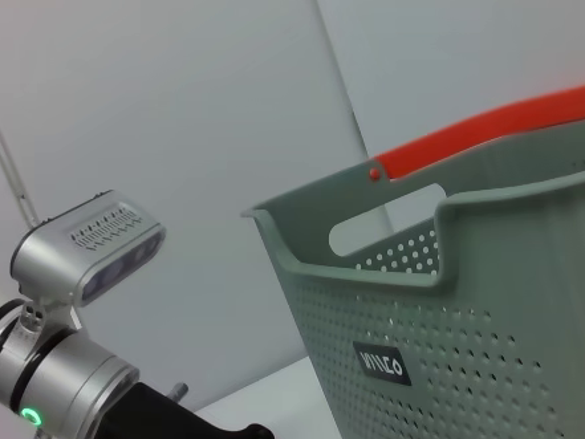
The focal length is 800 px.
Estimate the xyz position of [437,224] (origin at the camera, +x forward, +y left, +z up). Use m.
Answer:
(0.327, -0.059, -0.002)

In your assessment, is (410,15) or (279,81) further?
(279,81)

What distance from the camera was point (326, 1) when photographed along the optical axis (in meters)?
0.866

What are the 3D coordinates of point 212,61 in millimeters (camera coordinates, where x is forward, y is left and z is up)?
(850, 83, 165)

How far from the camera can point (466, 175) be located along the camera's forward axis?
0.662 m

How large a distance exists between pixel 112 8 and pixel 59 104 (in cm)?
10.9

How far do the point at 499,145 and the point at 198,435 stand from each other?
350 millimetres

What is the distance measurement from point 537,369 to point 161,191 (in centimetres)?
57.1

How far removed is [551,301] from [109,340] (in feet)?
1.968

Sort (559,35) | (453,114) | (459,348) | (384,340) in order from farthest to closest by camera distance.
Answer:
(453,114) → (559,35) → (384,340) → (459,348)

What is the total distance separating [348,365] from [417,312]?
0.413ft

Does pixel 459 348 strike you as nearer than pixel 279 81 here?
Yes

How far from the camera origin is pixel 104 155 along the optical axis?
2.671ft

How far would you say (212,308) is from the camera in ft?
2.812

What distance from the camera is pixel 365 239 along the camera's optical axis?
0.929 meters

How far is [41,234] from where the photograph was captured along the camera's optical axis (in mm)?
473

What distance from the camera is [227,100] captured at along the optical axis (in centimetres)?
85.6

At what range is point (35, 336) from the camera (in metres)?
0.476

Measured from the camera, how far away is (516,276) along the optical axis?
307mm

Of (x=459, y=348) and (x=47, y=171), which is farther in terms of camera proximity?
(x=47, y=171)

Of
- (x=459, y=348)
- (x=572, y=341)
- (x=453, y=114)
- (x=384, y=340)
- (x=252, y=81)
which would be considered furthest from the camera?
(x=252, y=81)

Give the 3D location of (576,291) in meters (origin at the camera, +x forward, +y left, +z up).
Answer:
(0.289, -0.103, -0.026)

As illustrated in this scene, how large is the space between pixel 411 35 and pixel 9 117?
0.390 m
